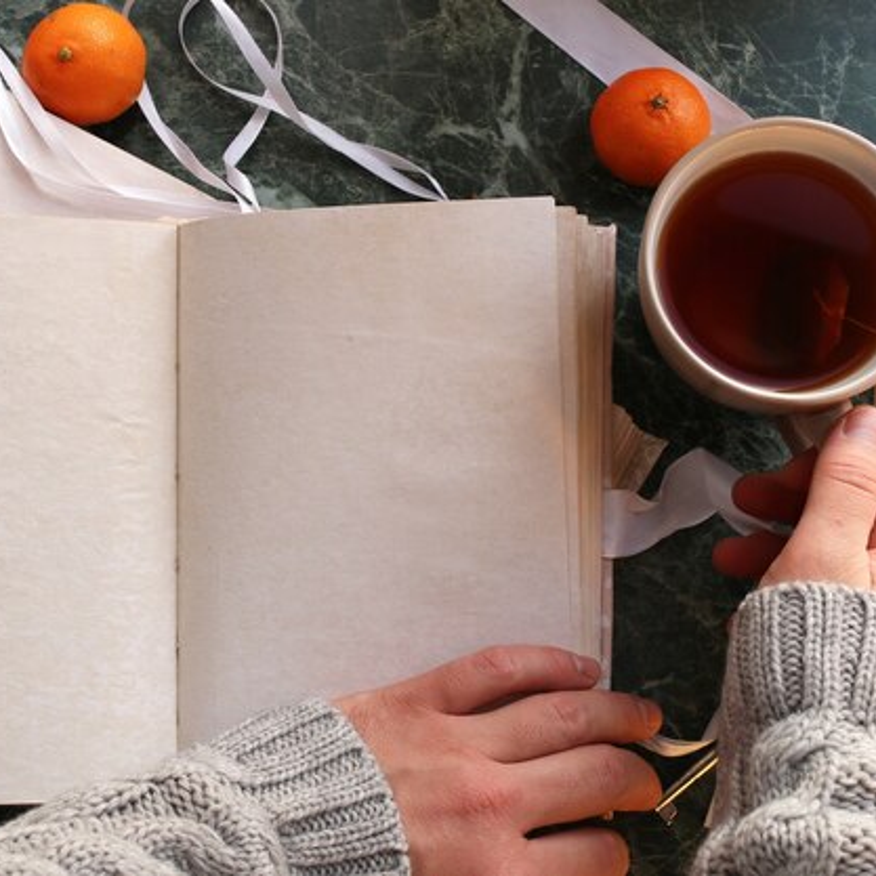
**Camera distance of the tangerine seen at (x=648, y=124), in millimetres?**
I'd estimate 710 mm.

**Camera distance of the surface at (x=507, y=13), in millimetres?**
I'd estimate 747 mm.

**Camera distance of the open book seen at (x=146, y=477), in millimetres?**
I'd estimate 699 mm.

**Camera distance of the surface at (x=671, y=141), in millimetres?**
I'd estimate 711 mm.

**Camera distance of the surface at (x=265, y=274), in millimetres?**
I'd estimate 693 mm.

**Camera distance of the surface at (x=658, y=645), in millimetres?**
I'd estimate 728 mm.

